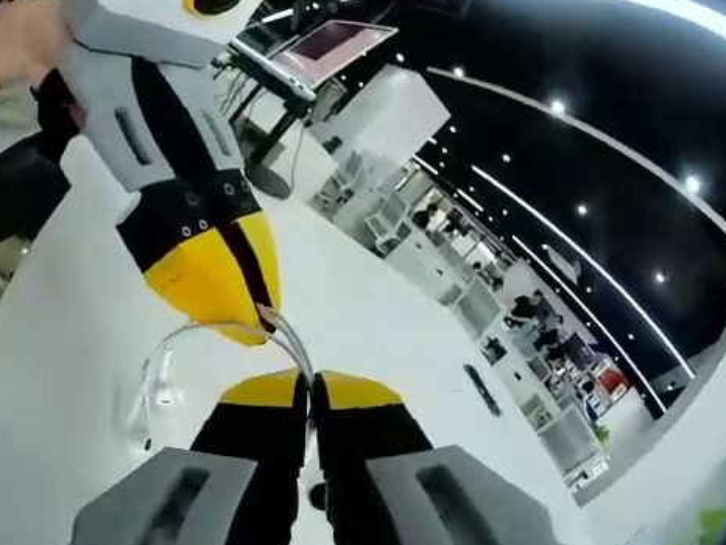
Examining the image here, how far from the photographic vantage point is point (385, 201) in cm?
383.4

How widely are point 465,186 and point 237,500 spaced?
6.10 metres

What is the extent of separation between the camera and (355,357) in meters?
0.37

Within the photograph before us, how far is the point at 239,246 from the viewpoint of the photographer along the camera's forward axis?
11.7 centimetres

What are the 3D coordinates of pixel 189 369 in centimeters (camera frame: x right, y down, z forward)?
(-10.4, 6.4, 17.7)

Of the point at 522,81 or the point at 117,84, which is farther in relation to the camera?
the point at 522,81

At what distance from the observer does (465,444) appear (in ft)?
1.37

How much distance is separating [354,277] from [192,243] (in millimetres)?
504

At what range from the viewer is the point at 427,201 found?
5502 mm

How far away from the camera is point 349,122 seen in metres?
4.66

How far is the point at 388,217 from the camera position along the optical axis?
3.64 meters

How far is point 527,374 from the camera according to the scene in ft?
7.73

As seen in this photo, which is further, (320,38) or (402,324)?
(320,38)

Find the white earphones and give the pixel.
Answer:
(201, 326)

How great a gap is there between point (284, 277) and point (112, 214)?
0.21 meters

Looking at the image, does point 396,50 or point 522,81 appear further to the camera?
point 396,50

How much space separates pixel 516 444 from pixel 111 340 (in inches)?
30.42

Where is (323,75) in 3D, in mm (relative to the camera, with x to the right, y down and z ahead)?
(-70, -401, 585)
